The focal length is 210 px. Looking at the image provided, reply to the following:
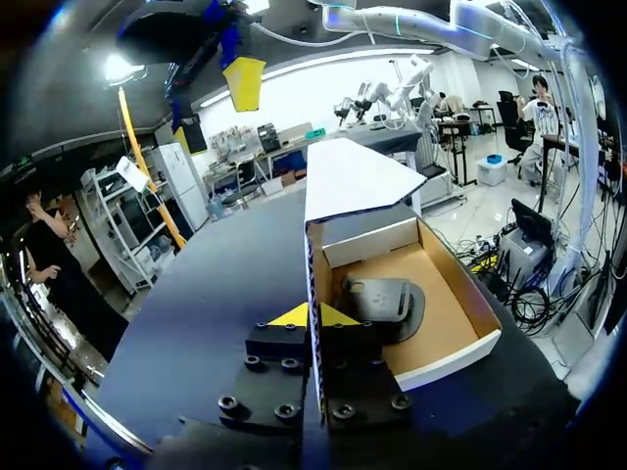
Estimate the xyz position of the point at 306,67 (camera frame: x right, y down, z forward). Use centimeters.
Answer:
(-20.7, -375.3, 366.7)

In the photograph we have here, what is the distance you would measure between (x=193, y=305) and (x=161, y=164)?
4098mm

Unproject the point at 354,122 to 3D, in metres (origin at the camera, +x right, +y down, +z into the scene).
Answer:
(0.859, -2.376, 4.084)

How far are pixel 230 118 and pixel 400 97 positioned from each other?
13.995ft

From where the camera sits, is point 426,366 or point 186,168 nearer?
point 426,366

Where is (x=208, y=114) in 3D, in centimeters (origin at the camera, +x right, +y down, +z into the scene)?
(-258.2, -281.2, 394.2)

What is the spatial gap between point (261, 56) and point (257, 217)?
467.6cm

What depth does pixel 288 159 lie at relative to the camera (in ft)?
14.160

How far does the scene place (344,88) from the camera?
394.4 cm

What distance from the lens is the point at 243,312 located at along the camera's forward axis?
0.268 m

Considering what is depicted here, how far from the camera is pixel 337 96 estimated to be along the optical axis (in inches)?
158.57

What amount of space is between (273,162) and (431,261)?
177.51 inches

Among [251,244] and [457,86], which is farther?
[457,86]

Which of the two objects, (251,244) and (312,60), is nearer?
(251,244)

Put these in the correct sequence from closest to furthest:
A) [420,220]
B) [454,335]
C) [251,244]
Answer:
[454,335] → [420,220] → [251,244]

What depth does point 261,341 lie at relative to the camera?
2.76 inches

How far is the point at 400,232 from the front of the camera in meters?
0.268

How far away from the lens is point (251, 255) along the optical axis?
1.352 feet

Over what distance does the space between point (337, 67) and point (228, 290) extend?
5.210m

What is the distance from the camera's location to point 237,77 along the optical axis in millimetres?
98

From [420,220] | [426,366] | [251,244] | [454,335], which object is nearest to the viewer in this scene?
[426,366]

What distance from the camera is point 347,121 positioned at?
4.115m

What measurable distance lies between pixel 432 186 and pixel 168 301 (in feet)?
6.216
